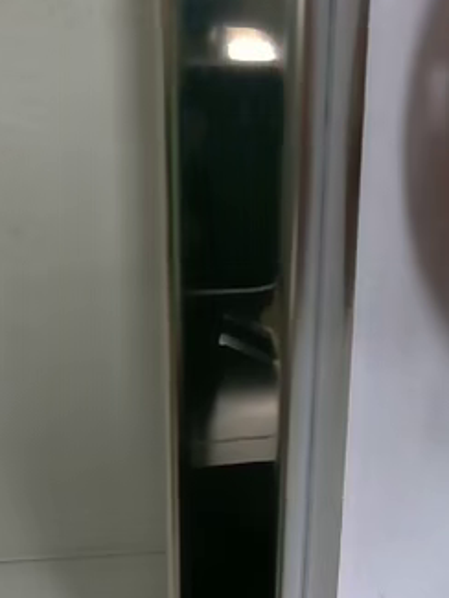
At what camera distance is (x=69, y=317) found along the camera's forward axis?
98 mm

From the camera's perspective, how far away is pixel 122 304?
0.323 ft

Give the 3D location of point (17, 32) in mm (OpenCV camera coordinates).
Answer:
(-24, -31, 88)

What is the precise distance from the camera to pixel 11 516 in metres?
0.104

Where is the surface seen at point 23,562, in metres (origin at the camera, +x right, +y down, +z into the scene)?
(-0.030, 0.040, 0.106)

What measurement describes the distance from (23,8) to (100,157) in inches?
0.73

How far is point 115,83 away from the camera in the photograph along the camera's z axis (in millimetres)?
92

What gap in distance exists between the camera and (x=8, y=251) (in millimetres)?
93

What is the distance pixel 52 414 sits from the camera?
0.324ft

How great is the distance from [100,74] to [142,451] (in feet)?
0.166

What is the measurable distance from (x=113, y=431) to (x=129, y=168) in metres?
0.036

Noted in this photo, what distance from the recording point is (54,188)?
0.094 metres

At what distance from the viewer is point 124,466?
104 millimetres

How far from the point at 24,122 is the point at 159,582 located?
6.9 centimetres

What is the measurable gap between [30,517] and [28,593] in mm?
13

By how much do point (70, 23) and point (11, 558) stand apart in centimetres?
7.4

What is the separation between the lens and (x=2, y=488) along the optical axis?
0.103 m

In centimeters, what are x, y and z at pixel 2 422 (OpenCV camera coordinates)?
(-3.0, 1.7, 9.8)
